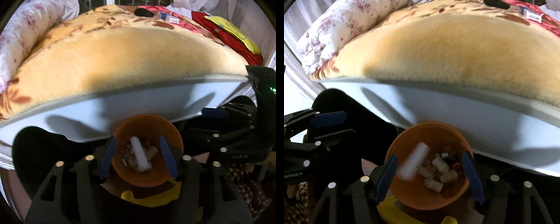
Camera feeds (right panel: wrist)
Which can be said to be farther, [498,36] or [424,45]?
[424,45]

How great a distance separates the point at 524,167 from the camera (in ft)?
0.954

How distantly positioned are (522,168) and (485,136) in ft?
0.826

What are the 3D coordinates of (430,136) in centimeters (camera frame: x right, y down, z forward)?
(2.8, 7.7, 38.4)

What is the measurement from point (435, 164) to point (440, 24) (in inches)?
19.02

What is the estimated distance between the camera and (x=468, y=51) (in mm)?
103

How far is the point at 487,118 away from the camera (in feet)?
0.668

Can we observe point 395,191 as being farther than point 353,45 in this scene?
Yes

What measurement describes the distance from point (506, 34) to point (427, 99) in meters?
0.198

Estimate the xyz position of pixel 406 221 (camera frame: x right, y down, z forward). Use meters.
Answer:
(-0.050, 0.299, 0.232)

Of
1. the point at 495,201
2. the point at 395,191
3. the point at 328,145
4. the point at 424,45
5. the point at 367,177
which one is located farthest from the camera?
the point at 395,191

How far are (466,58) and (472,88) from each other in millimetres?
36

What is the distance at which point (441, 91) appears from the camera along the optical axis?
0.165m

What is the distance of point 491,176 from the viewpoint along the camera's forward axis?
0.066 meters

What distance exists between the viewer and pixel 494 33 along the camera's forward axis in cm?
8.9

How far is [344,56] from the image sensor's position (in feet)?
0.749

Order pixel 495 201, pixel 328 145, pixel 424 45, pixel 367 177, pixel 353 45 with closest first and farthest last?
pixel 495 201
pixel 367 177
pixel 328 145
pixel 424 45
pixel 353 45

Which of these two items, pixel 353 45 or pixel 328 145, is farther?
pixel 353 45

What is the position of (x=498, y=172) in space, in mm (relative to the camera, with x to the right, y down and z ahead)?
(279, 217, 341)

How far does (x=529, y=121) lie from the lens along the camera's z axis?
0.134 meters

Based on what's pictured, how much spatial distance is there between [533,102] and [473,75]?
7.6 centimetres

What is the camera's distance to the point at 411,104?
0.318m

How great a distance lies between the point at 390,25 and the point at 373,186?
0.318 m
